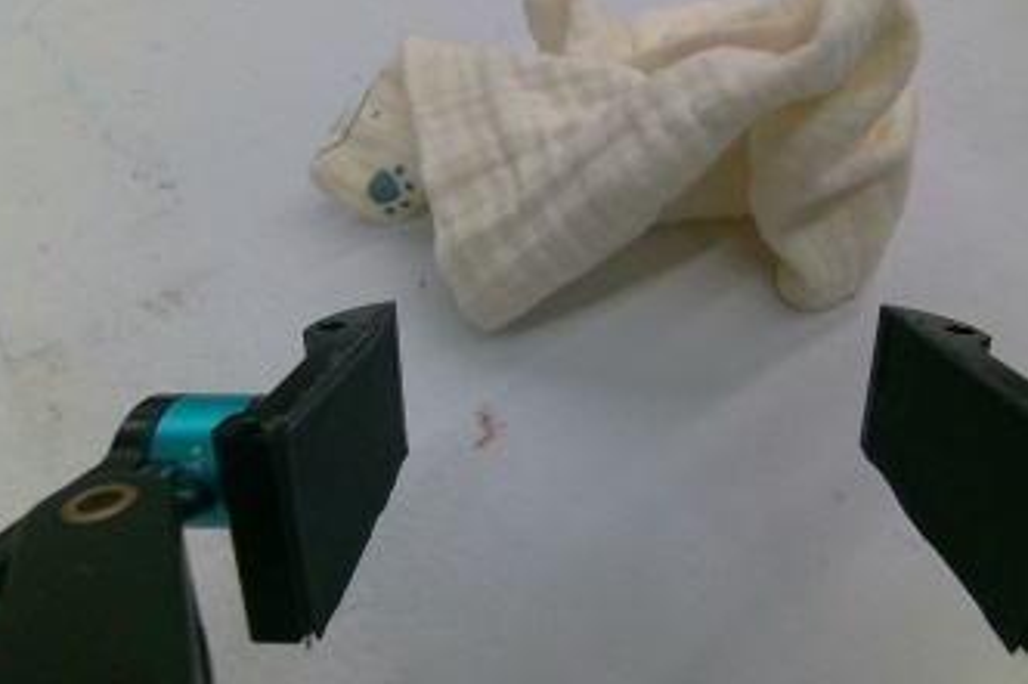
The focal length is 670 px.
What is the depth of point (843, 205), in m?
0.179
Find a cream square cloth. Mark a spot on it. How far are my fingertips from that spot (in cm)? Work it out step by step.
Where the fingertips would meet: pixel (627, 357), depth ≈ 11.4 cm
Cream square cloth: pixel (726, 106), depth ≈ 14.3 cm
Forward = object depth - fingertip depth = 14.3 - 11.4 = 2.9 cm
Right of the fingertips ≈ 2.4 cm
Down from the fingertips ≈ -5.1 cm
Distance = √(forward² + right² + down²) = √(2.9² + 2.4² + (-5.1)²) = 6.3 cm
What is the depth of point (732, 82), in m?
0.142
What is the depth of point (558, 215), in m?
0.167
